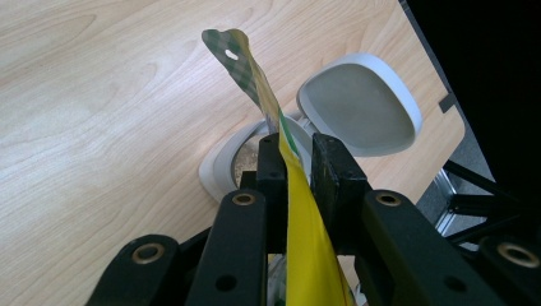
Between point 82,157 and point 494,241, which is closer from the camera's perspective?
point 494,241

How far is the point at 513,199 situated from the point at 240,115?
1.44 meters

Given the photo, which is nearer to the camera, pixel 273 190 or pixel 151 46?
pixel 273 190

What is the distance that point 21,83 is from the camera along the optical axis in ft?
0.74

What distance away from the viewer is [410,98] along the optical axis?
0.16 m

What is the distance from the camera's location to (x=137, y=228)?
0.829 feet

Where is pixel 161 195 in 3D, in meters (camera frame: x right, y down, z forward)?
(-0.104, 0.041, 0.264)

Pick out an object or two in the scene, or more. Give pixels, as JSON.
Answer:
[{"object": "container", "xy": [217, 171]}]

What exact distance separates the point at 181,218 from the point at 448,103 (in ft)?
1.51

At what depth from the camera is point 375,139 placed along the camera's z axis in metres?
0.20

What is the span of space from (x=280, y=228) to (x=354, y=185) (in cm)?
2.6

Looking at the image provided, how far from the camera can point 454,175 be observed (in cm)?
143.1

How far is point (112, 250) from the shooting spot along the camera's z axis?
0.796ft

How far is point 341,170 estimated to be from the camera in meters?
0.08

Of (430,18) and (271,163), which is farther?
(430,18)

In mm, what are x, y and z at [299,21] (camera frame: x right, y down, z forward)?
(37, -168, 351)

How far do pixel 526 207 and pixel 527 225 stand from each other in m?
0.08

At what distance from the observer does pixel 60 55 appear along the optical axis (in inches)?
9.42
